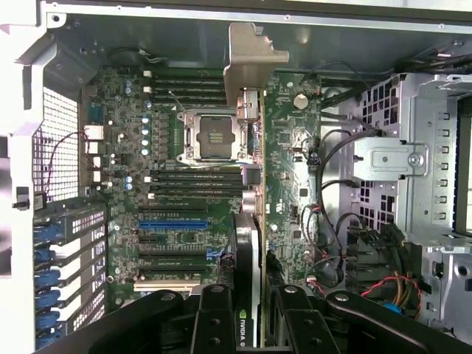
Q1. Reading the scene left to right like a line of text, which comes first, the dull silver metal bracket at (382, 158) or the CPU socket?
A1. the CPU socket

Q2. If the camera pans right, will the dull silver metal bracket drift toward the middle of the frame?
A2. yes

